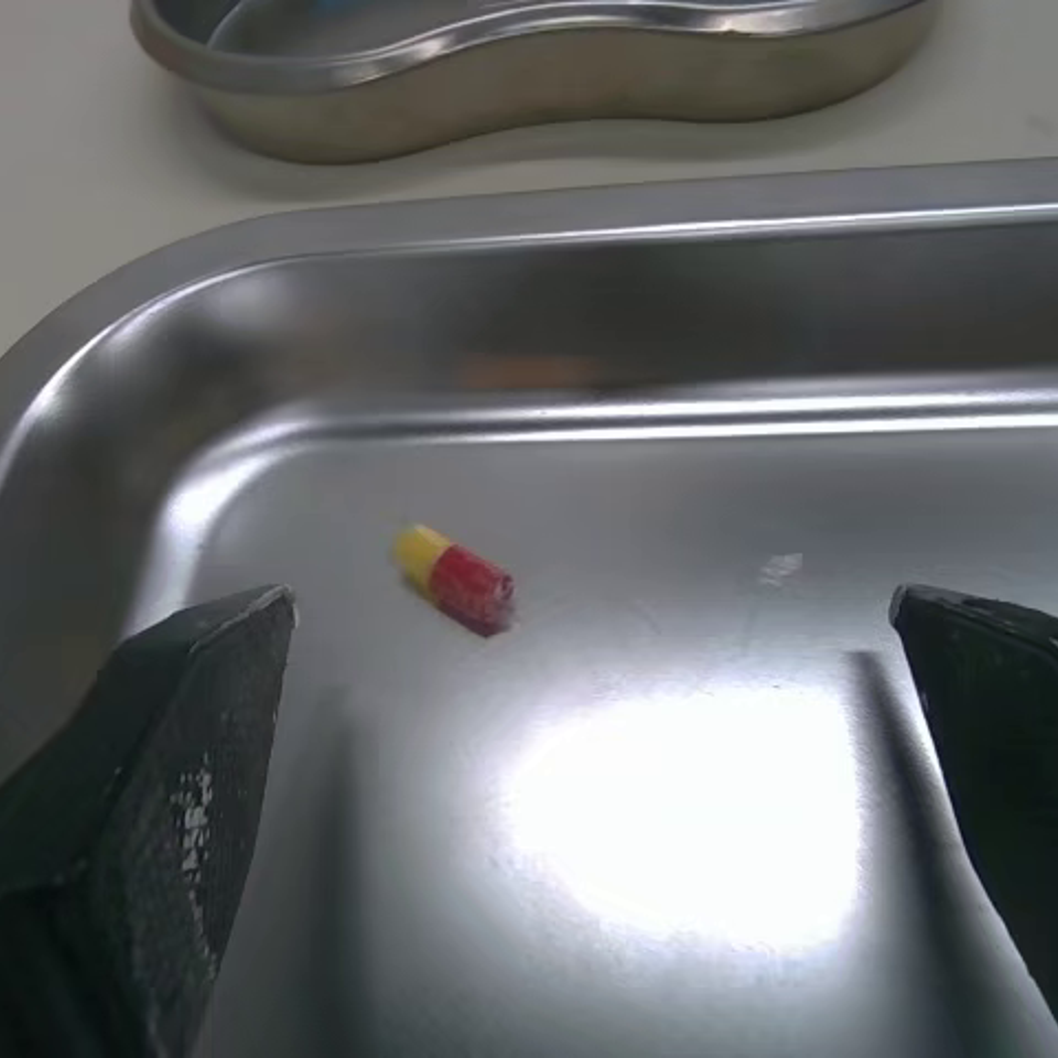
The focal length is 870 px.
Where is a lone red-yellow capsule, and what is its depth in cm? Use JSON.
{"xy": [455, 578], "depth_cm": 12.0}
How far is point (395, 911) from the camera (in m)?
0.104
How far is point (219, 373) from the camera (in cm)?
13.9
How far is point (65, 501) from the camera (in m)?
0.125
